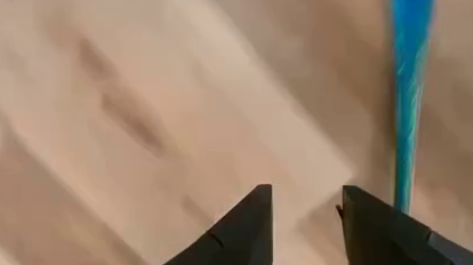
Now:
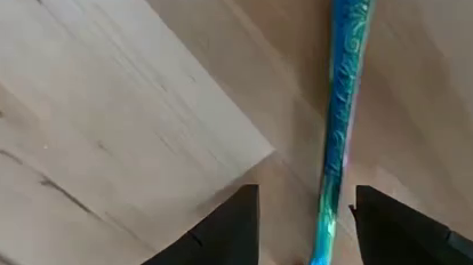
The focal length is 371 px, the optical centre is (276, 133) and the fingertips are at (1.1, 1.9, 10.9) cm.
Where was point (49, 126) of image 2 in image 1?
[195, 159]
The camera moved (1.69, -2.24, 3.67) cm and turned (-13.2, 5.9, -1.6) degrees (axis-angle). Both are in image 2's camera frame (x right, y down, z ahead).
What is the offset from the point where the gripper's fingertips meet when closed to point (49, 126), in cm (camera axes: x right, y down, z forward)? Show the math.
Match in image 1: (195, 159)
Lens distortion: small
With the camera's turn undone = (195, 159) rotated by (13.2, -5.9, 1.6) degrees = (153, 69)
Parallax in x = 153 − 49 = 104 px
Pixels from centre = 153 − 276 = -123 px
Depth = (focal length × move right − pixels from centre × move ahead) ÷ parallax = (371 × 1.69 − (-123) × 3.67) ÷ 104 = (626.99 − (-451.41)) ÷ 104 = 1078.4 ÷ 104 = 10.4 cm
Right of the camera = (x − centre x) × depth ÷ focal length = (49 − 276) × 10.4 ÷ 371 = -6.4 cm
Down from the camera = (y − centre y) × depth ÷ focal length = (126 − 133) × 10.4 ÷ 371 = -0.2 cm
Offset = (right, down, depth) − fingertips = (-6.4, -0.2, 10.4) − (1.1, 1.9, 10.9) = (-7.5, -2.1, -0.5) cm
If I closed now, would that point be between the fingertips? no
